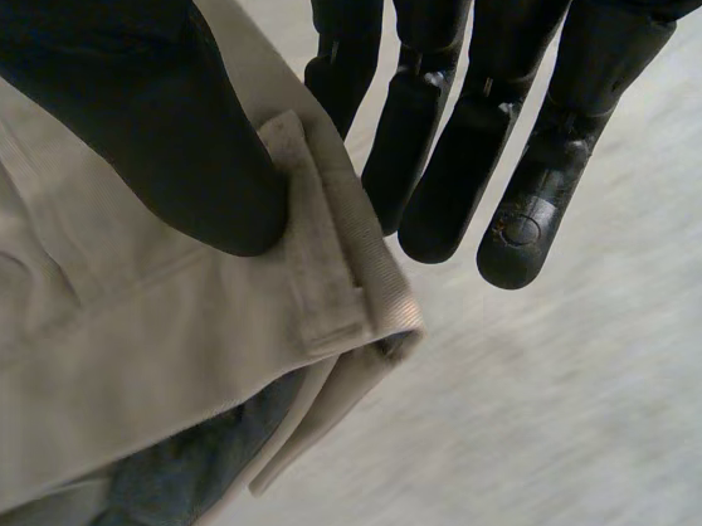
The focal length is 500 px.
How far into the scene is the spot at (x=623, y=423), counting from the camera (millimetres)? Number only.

545

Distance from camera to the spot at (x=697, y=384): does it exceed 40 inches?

no

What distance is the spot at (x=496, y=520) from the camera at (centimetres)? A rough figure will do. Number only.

51

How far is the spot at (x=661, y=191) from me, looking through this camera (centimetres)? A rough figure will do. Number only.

62

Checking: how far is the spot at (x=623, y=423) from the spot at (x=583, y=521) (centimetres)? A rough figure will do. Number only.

12

